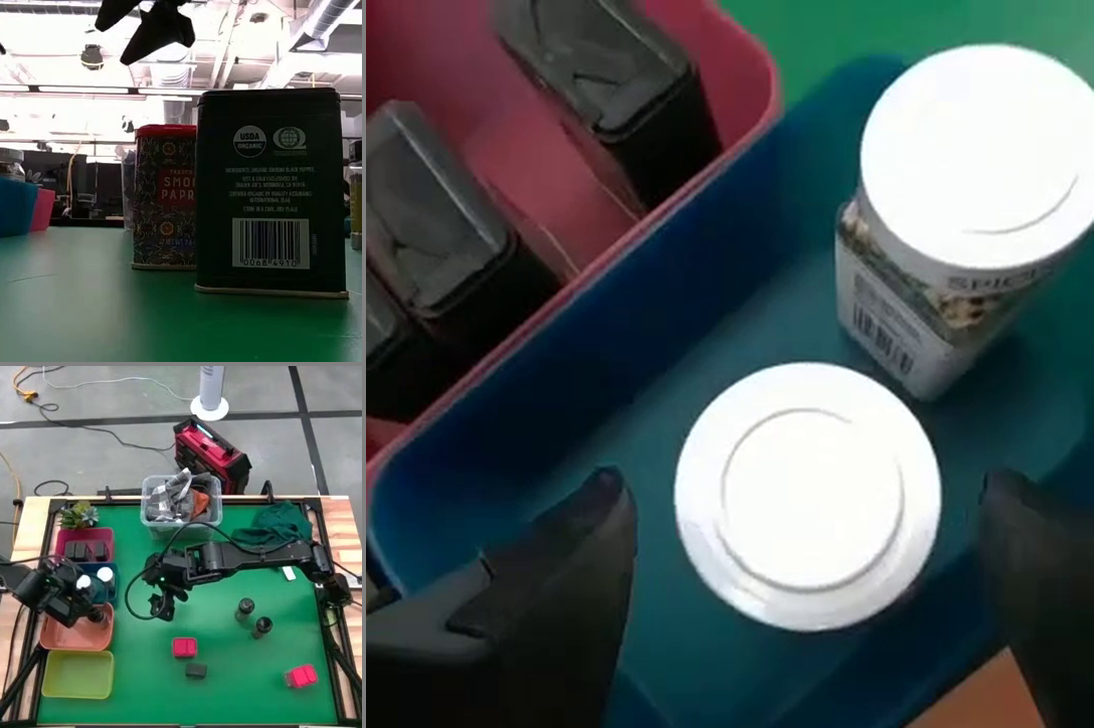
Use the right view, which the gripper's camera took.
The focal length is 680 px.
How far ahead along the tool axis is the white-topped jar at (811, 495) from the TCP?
0.7 centimeters.
